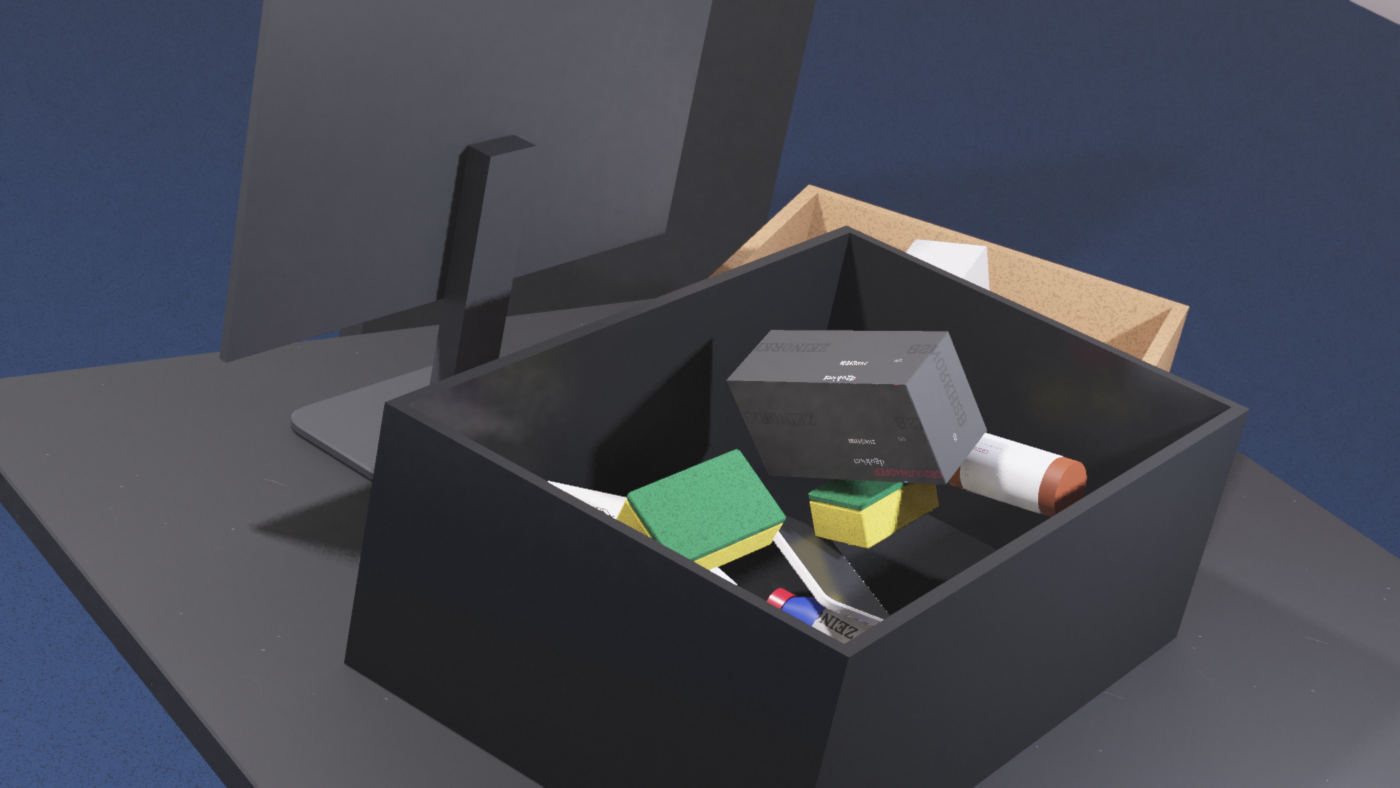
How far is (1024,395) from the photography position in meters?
2.223

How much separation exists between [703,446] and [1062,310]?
20.50 inches

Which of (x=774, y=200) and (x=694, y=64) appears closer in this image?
(x=694, y=64)

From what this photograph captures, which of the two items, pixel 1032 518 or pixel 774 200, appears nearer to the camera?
pixel 1032 518

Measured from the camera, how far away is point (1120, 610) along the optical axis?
6.748 ft

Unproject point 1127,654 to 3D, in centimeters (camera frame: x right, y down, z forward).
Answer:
(34.7, 21.1, 211.8)

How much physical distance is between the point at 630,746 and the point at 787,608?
299 millimetres

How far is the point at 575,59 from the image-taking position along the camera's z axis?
2.196 meters

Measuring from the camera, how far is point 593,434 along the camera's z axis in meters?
2.069

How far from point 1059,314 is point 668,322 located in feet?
2.057

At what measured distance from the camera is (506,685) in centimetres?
183.8

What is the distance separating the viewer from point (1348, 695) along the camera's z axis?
2.178m

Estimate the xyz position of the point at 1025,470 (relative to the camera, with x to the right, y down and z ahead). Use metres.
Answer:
(0.254, 0.060, 2.037)

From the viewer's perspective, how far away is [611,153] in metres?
2.294

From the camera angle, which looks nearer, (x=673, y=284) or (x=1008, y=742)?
(x=1008, y=742)

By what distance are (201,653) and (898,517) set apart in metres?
0.564

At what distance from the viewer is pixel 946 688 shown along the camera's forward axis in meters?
1.815

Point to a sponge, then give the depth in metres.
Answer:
(868, 509), 2.073 metres
